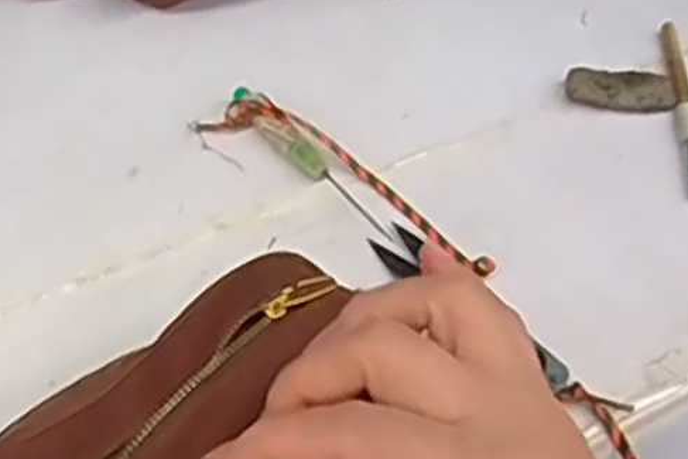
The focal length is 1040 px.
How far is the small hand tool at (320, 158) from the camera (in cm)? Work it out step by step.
Edges: (232, 92), (393, 233)
Real size across the view ≈ 9.8 cm
Size in pixels = √((393 − 232)² + (233 − 92)²) = 214 px
Depth = focal length × real size / size in pixels = 1040 × 9.8 / 214 = 47.6 cm
